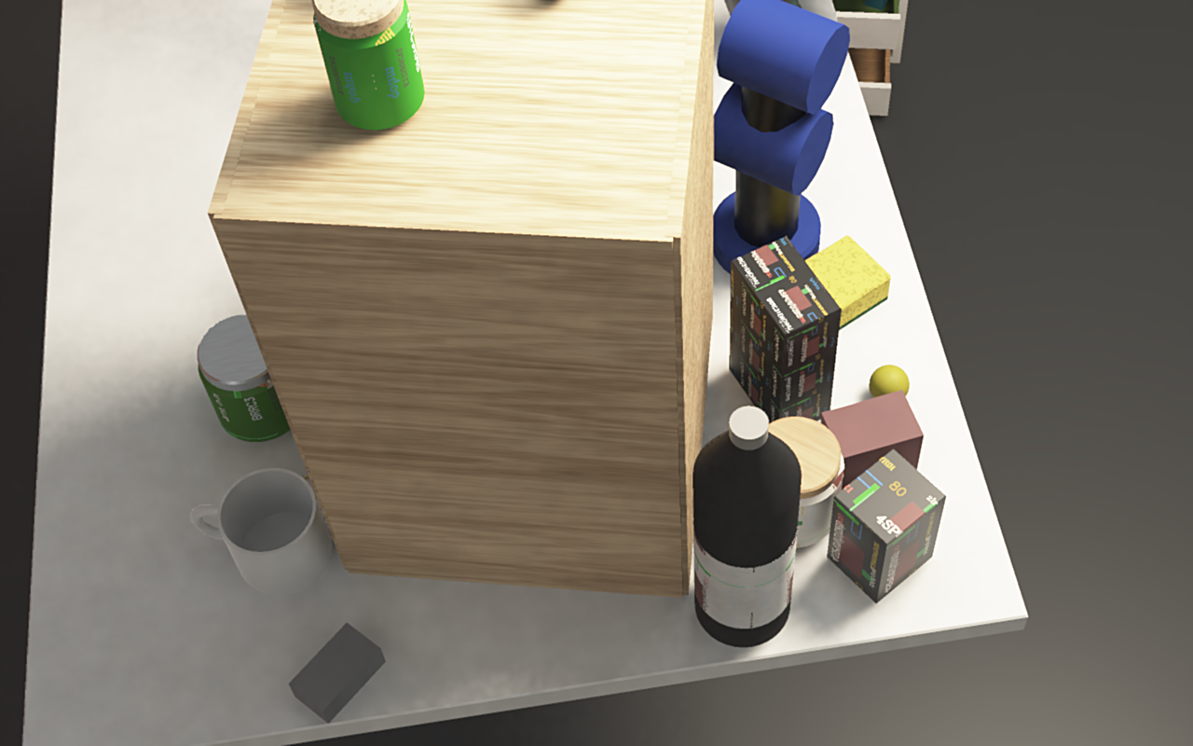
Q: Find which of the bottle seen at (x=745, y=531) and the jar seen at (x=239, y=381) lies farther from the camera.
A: jar
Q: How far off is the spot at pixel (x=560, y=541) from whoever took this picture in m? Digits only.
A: 1.49
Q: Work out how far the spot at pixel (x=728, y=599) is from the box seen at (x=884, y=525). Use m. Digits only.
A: 0.15
